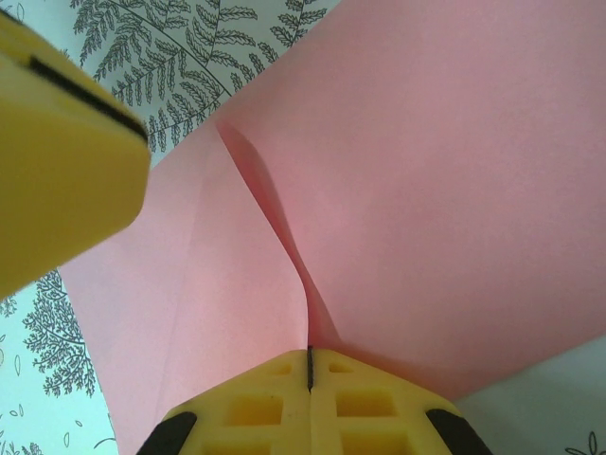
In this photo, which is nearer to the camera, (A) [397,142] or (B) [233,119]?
(A) [397,142]

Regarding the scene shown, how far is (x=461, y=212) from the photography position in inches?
3.25

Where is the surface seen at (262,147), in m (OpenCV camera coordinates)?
(-0.012, -0.023, 0.105)

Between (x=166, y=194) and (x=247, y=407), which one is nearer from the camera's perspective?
(x=247, y=407)

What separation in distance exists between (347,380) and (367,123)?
2.36 inches

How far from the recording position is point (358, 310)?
9.2 cm

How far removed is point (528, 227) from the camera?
7.7 cm

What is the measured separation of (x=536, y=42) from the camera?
0.077 m

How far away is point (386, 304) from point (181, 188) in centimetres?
7.3

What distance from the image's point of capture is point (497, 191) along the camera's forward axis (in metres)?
0.080

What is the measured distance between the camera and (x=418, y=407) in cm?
6.3

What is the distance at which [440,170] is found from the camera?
0.085m

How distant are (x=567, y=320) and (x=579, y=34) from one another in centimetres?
5.8

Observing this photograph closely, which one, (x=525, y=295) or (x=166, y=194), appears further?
(x=166, y=194)

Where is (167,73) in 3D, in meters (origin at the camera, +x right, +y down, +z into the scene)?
(-0.046, -0.051, 0.122)

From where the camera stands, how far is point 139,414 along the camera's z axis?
0.122m

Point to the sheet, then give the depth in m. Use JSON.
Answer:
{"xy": [436, 180], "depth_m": 0.085}

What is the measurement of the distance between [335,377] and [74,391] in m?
0.115
